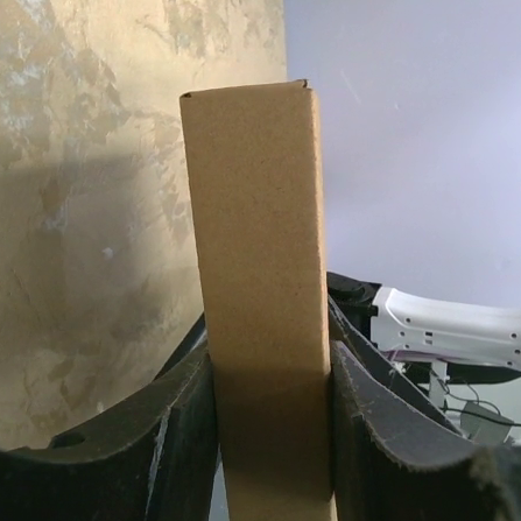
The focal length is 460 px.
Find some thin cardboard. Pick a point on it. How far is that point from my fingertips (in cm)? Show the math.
Where the fingertips would meet: at (274, 344), depth ≈ 14.8 cm
Thin cardboard: at (252, 136), depth ≈ 10.2 cm
Forward = object depth − fingertip depth = 10.2 − 14.8 = -4.6 cm
Right of the fingertips ≈ -0.3 cm
Down from the fingertips ≈ -5.4 cm
Total distance = √(forward² + right² + down²) = √((-4.6)² + (-0.3)² + (-5.4)²) = 7.1 cm
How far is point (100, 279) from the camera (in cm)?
26.7
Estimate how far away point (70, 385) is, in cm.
24.4
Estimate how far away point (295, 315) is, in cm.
11.1
